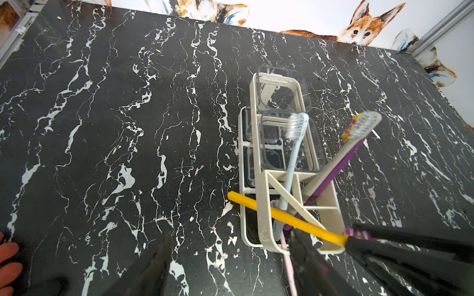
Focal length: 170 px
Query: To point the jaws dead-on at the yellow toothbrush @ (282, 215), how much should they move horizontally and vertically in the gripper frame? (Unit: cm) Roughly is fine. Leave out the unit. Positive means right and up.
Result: 5, -4
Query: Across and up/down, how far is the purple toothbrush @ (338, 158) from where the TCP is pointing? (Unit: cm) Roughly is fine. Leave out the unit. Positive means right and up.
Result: 11, 0
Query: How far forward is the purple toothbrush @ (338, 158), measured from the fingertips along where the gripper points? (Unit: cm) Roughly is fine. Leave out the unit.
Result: 8
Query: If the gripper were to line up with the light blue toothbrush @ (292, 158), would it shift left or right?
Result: right
